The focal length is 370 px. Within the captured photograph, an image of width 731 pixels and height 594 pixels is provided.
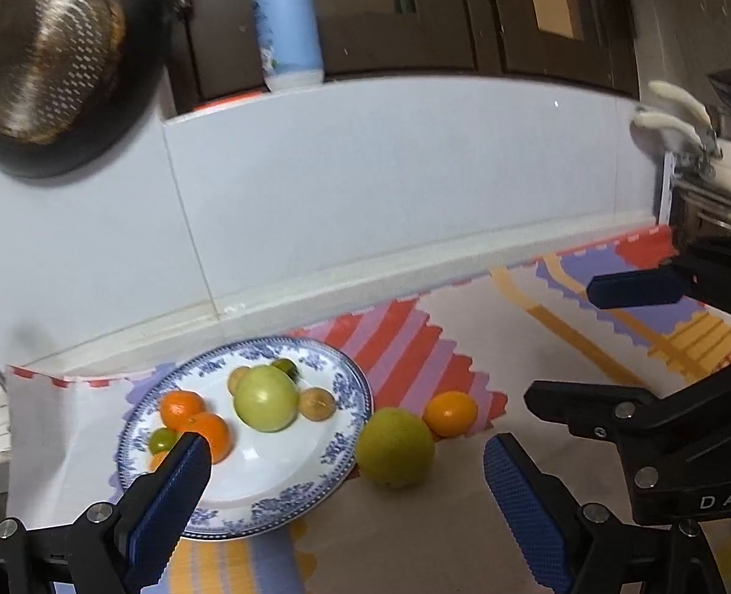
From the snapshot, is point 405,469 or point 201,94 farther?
point 201,94

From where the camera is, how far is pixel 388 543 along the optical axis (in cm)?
17.9

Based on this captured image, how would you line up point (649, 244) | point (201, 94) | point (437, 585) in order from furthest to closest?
point (649, 244) → point (201, 94) → point (437, 585)

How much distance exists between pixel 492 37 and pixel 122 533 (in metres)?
0.563

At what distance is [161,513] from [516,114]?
1.519 ft

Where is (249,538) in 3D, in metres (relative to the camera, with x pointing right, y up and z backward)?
(-0.070, -0.147, -0.185)

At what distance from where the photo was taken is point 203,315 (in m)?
0.358

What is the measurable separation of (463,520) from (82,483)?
12.14 inches

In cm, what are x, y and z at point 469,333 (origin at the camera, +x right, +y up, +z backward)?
(10.1, -3.4, -35.3)

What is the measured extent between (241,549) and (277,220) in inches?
11.11

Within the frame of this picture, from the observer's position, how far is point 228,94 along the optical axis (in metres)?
0.337

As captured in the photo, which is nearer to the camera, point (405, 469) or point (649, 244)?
point (405, 469)

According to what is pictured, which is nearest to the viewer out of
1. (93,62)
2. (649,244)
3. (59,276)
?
(93,62)

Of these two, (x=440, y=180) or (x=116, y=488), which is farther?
(x=440, y=180)

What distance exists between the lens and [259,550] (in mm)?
178

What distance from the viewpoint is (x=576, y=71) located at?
0.438m

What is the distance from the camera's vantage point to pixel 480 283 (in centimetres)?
41.9

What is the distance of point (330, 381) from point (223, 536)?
0.510 ft

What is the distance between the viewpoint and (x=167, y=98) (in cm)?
29.4

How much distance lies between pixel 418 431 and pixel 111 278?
318mm

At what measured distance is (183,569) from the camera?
0.537 ft

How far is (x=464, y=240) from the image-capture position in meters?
0.422

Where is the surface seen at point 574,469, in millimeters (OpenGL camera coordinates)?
(141, -110, -200)
